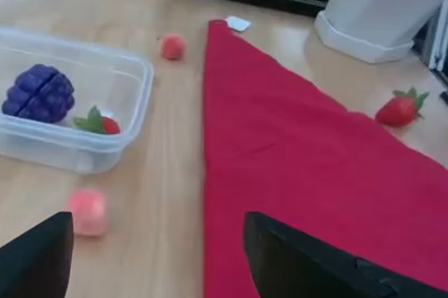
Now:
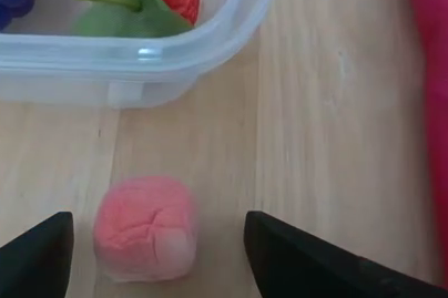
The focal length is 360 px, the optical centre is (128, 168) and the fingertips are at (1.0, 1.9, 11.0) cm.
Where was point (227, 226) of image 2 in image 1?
[121, 228]
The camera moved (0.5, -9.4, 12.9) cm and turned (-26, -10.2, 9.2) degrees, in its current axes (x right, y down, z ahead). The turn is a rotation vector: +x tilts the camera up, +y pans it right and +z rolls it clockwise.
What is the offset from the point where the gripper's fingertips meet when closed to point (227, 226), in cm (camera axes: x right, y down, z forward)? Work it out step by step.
In image 1: (121, 228)
Lens distortion: small
Without the rotation = (121, 228) rotated by (26, 10.2, -9.2) degrees = (184, 56)
Parallax in y = 56 - 226 = -170 px
Pixels from centre = 56 - 168 = -112 px
Depth = (focal length * move down - pixels from centre * move ahead) / parallax = (360 * (-9.4) - (-112) * 12.9) / (-170) = (-3384 - (-1444.8)) / (-170) = -1939.2 / (-170) = 11.4 cm
Right of the camera = (x - centre x) * depth / focal length = (227 - 128) * 11.4 / 360 = 3.1 cm
Down from the camera = (y - centre y) * depth / focal length = (226 - 168) * 11.4 / 360 = 1.8 cm
From the fingertips = (right, down, depth) - fingertips = (3.1, 1.8, 11.4) - (1.0, 1.9, 11.0) = (2.1, -0.1, 0.4) cm
Between the fingers? maybe
